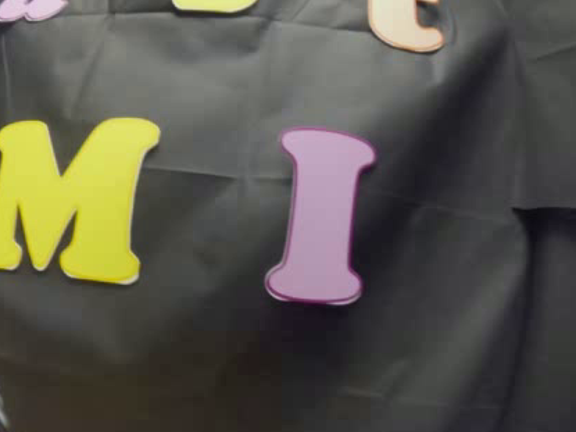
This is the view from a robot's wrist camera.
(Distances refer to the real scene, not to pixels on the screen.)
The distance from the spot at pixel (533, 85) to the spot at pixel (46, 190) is 107.0 cm.
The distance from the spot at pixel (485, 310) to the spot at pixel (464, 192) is 26.7 cm.
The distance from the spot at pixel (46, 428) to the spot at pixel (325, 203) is 73.0 cm.
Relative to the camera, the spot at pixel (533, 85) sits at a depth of 93.2 cm.
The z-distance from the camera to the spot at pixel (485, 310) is 83.0 cm.
